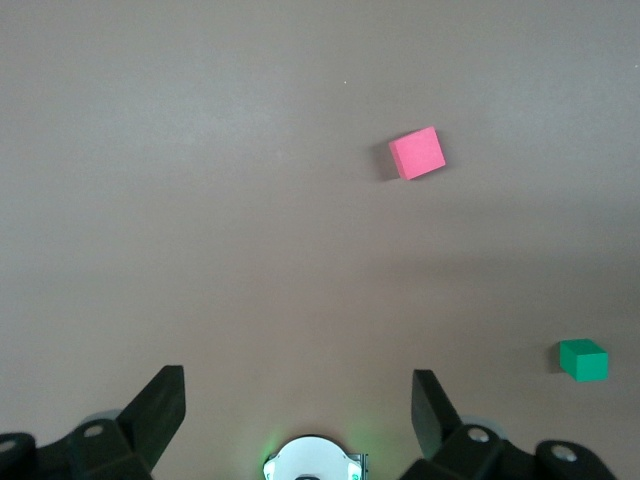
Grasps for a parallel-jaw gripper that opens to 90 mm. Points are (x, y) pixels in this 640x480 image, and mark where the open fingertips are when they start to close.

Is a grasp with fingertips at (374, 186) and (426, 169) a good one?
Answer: No

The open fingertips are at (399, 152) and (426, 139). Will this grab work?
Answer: No

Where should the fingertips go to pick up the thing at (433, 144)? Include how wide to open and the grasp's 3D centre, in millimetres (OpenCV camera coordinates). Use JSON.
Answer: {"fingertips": [[402, 126], [427, 179]], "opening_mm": 90, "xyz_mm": [139, -138, 586]}

